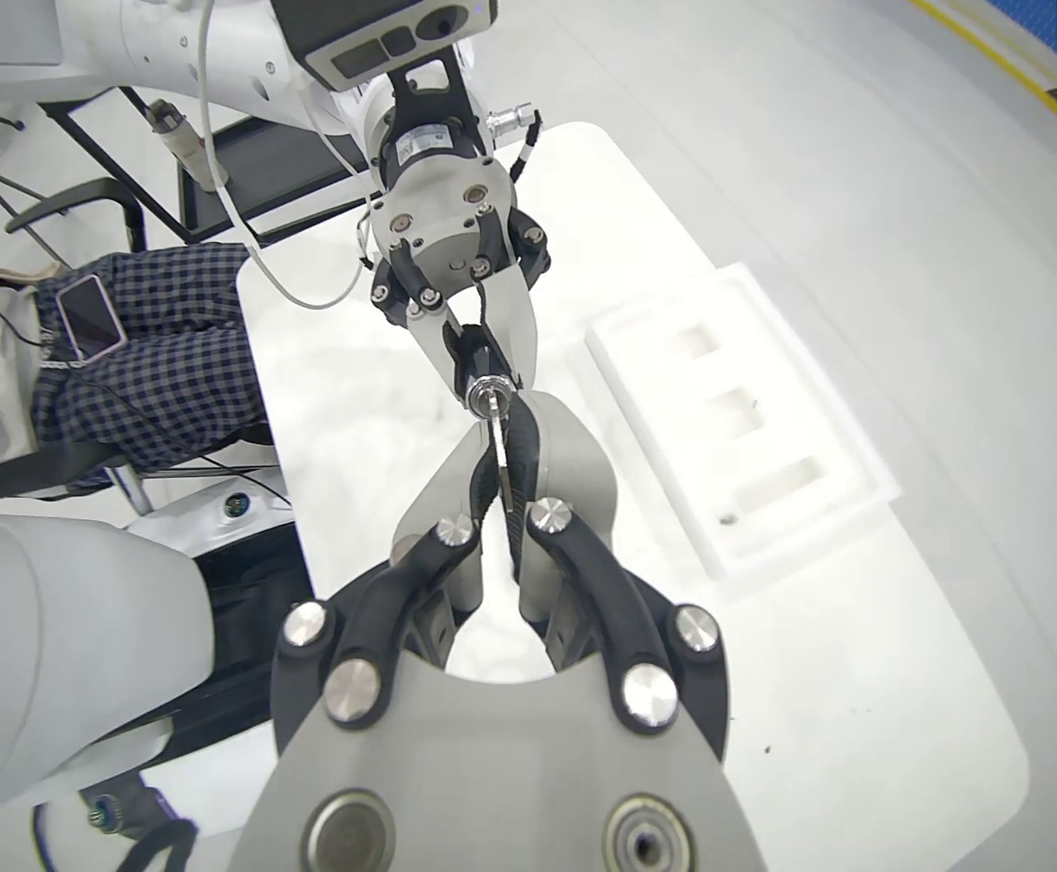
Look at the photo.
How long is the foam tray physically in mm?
311mm
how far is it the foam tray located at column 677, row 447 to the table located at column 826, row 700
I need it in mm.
287mm
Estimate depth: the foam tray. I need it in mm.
413mm
